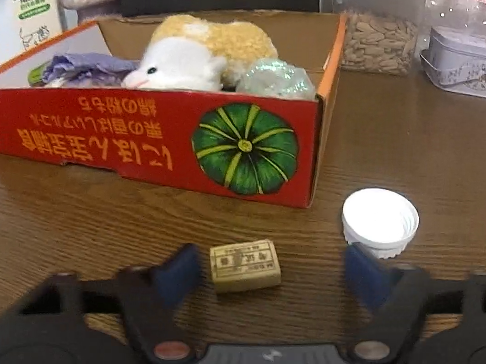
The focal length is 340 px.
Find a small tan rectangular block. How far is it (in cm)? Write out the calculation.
Pixel: (245, 266)
Edge pixels: (209, 271), (278, 262)
Size in pixels = sqrt((278 - 209)^2 + (271 - 262)^2) = 70 px
Physical size: about 3.2 cm
Depth = focal length * physical size / size in pixels = 340 * 3.2 / 70 = 15.5 cm
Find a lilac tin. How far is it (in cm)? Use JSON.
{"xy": [474, 66], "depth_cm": 32.3}
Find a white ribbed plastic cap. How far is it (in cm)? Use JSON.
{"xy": [380, 222], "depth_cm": 16.6}
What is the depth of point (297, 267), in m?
0.164
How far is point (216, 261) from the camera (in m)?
0.151
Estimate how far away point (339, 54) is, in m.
0.213
